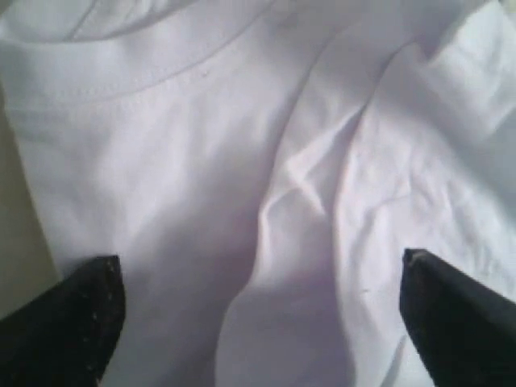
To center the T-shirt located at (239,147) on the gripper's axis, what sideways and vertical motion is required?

left: 0.008 meters and up: 0.033 meters

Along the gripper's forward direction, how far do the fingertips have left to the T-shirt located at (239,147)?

0.032 meters

